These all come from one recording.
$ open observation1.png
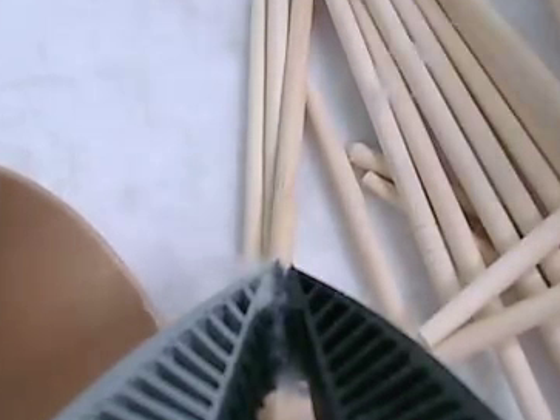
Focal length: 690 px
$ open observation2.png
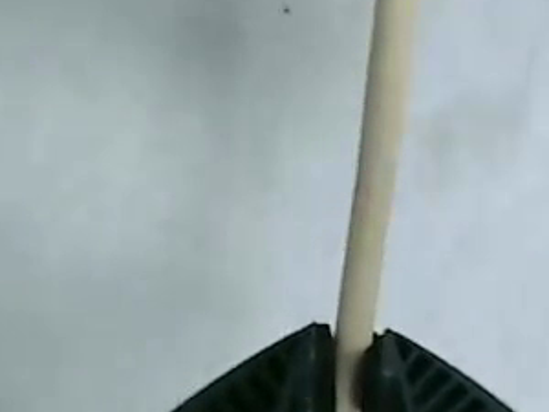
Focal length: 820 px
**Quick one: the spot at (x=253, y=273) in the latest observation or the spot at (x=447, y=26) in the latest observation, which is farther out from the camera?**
spot at (x=253, y=273) in the latest observation

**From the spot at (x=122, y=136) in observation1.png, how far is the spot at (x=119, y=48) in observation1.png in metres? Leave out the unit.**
0.026

